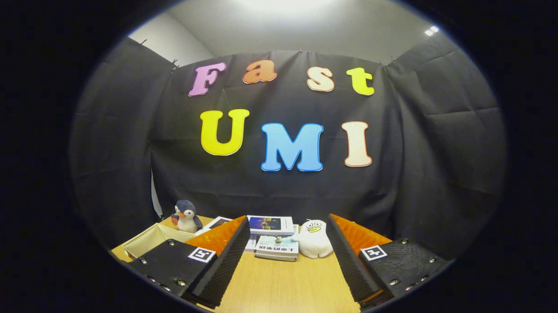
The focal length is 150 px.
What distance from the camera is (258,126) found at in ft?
3.02

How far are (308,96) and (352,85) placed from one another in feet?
1.16

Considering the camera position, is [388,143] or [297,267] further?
[388,143]

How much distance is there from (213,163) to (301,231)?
0.71 meters

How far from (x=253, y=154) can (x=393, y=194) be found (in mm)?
961

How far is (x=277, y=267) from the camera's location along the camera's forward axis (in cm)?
41.1

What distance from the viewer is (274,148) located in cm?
91.2

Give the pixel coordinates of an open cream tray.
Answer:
(148,240)

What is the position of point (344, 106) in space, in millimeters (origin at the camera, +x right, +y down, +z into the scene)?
(422, -376, 868)

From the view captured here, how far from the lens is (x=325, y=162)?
0.88 m

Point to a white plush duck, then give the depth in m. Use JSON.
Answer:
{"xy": [314, 238], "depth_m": 0.489}

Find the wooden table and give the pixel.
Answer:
(284, 291)

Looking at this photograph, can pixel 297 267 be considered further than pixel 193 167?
No

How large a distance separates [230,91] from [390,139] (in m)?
1.15

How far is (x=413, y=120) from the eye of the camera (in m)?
0.65

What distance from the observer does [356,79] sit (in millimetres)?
863

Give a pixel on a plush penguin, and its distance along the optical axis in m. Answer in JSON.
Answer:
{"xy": [186, 216], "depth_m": 0.543}

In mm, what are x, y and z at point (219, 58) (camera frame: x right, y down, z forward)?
(-521, -959, 941)

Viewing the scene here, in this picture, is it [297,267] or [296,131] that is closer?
[297,267]

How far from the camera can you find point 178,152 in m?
0.93

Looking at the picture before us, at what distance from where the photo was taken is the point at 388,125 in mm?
800
